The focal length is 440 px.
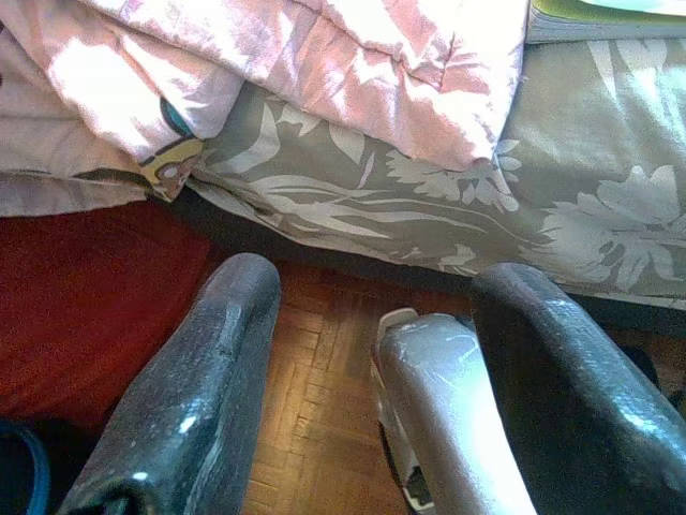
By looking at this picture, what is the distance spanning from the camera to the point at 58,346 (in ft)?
1.765

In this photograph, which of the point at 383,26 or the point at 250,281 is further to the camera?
the point at 383,26

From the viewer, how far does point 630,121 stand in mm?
248

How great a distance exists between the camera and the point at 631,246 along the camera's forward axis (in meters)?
0.316

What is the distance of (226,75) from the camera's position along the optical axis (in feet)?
0.898

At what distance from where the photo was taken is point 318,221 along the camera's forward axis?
15.68 inches

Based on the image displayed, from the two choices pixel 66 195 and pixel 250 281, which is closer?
pixel 250 281

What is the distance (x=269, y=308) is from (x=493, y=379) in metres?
0.050

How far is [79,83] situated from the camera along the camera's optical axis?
264 mm

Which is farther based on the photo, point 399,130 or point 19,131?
point 19,131

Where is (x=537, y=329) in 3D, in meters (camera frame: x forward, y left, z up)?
(0.071, -0.033, -0.012)

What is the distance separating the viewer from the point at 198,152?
309mm

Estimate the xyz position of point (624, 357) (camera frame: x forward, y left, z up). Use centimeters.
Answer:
(6.3, -4.2, -1.5)

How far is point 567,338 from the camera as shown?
66 mm

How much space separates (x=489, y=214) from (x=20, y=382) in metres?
0.561

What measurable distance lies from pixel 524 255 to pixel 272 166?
0.223m

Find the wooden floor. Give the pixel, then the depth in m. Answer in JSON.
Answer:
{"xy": [323, 376], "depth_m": 0.663}

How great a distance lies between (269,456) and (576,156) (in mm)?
576
